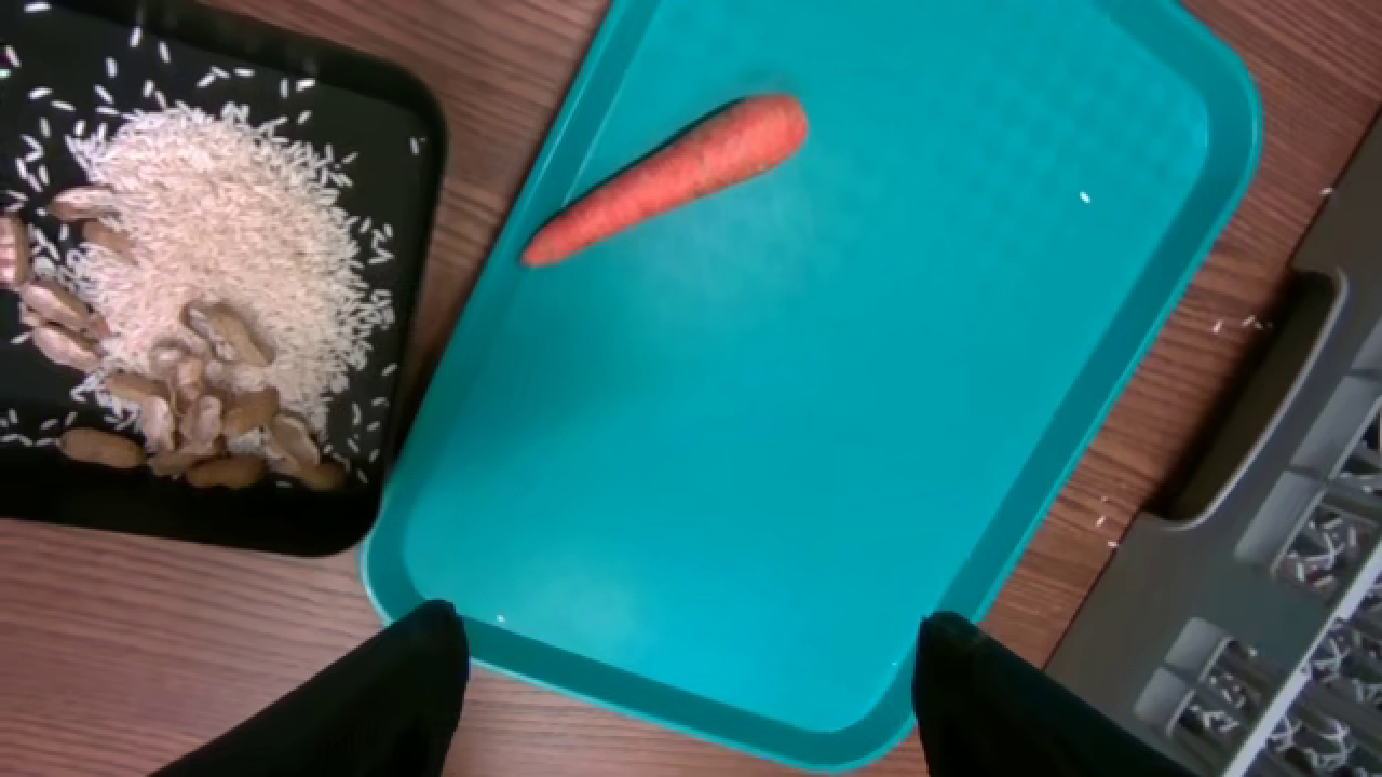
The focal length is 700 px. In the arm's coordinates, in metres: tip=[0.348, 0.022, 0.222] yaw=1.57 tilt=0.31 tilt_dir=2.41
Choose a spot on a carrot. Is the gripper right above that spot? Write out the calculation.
Carrot: at (750, 137)
Where the gripper would land: (583, 353)
Gap right in the image ~ 0.065 m
Gap up in the image ~ 0.089 m
Image right, in the arm's axes = (cos(yaw), sin(yaw)) = (cos(1.57), sin(1.57)) = (0.001, 1.000)
Image up, in the arm's axes = (-sin(yaw), cos(yaw)) = (-1.000, 0.001)
Move = gap right * image right + gap up * image up = 0.065 * (0.001, 1.000) + 0.089 * (-1.000, 0.001) = (-0.089, 0.065) m
Target = tip + move = (0.348, 0.022) + (-0.089, 0.065) = (0.259, 0.087) m
Length of the move = sqrt((-0.089)**2 + 0.065**2) = 0.110 m
Lined up (within 0.02 m)? 0.110 >= 0.02, so no
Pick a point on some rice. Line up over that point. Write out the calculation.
Rice: at (255, 251)
Where the gripper would land: (583, 353)
Gap right in the image ~ -0.124 m
Gap up in the image ~ 0.044 m
Image right, in the arm's axes = (cos(yaw), sin(yaw)) = (cos(1.57), sin(1.57)) = (0.001, 1.000)
Image up, in the arm's axes = (-sin(yaw), cos(yaw)) = (-1.000, 0.001)
Move = gap right * image right + gap up * image up = -0.124 * (0.001, 1.000) + 0.044 * (-1.000, 0.001) = (-0.044, -0.124) m
Target = tip + move = (0.348, 0.022) + (-0.044, -0.124) = (0.304, -0.102) m
Length of the move = sqrt((-0.044)**2 + (-0.124)**2) = 0.132 m
Lined up before moving (within 0.02 m)? 0.132 >= 0.02, so no
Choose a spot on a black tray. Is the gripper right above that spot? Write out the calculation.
Black tray: at (372, 104)
Where the gripper would land: (583, 353)
Gap right in the image ~ -0.079 m
Gap up in the image ~ 0.100 m
Image right, in the arm's axes = (cos(yaw), sin(yaw)) = (cos(1.57), sin(1.57)) = (0.001, 1.000)
Image up, in the arm's axes = (-sin(yaw), cos(yaw)) = (-1.000, 0.001)
Move = gap right * image right + gap up * image up = -0.079 * (0.001, 1.000) + 0.100 * (-1.000, 0.001) = (-0.100, -0.079) m
Target = tip + move = (0.348, 0.022) + (-0.100, -0.079) = (0.248, -0.057) m
Length of the move = sqrt((-0.100)**2 + (-0.079)**2) = 0.127 m
Lined up (within 0.02 m)? 0.127 >= 0.02, so no
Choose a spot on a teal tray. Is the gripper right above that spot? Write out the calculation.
Teal tray: at (765, 409)
Where the gripper would land: (583, 353)
Gap right in the image ~ 0.084 m
Gap up in the image ~ -0.029 m
Image right, in the arm's axes = (cos(yaw), sin(yaw)) = (cos(1.57), sin(1.57)) = (0.001, 1.000)
Image up, in the arm's axes = (-sin(yaw), cos(yaw)) = (-1.000, 0.001)
Move = gap right * image right + gap up * image up = 0.084 * (0.001, 1.000) + (-0.029) * (-1.000, 0.001) = (0.029, 0.084) m
Target = tip + move = (0.348, 0.022) + (0.029, 0.084) = (0.377, 0.106) m
Length of the move = sqrt(0.029**2 + 0.084**2) = 0.089 m
Lined up (within 0.02 m)? 0.089 >= 0.02, so no
